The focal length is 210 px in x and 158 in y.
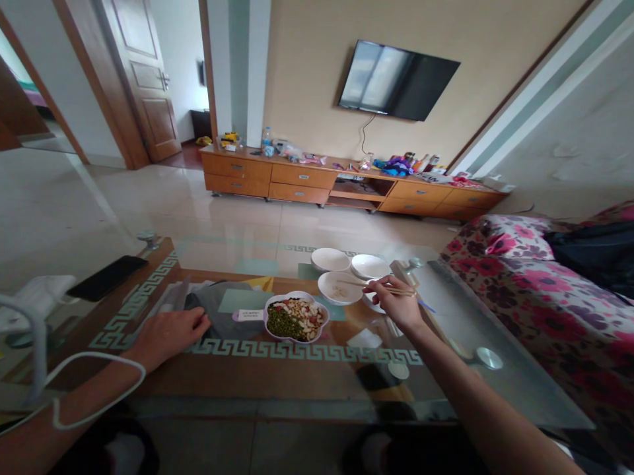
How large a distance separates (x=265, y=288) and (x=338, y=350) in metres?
0.495

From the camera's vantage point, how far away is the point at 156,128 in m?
2.060

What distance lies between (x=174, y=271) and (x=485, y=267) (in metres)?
1.532

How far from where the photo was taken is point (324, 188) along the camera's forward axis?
174.5 cm

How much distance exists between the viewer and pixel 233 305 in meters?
0.479

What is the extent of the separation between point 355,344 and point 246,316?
562 millimetres

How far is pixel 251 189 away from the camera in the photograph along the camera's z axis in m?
1.709

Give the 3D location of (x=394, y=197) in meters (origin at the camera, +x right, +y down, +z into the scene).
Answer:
(0.686, -0.475, 1.944)

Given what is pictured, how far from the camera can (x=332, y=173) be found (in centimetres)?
167.7

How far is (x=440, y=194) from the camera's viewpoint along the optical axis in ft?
6.520

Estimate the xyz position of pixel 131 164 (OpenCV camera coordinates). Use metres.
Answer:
(-1.961, -1.021, 1.988)

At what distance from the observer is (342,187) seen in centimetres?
200.2

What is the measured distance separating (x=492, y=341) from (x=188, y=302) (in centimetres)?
136.6

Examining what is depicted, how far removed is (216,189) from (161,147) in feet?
4.650

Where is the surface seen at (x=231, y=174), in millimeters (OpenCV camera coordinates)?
(-681, -663, 1573)

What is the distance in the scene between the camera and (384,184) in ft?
7.564

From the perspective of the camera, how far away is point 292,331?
16.63 inches
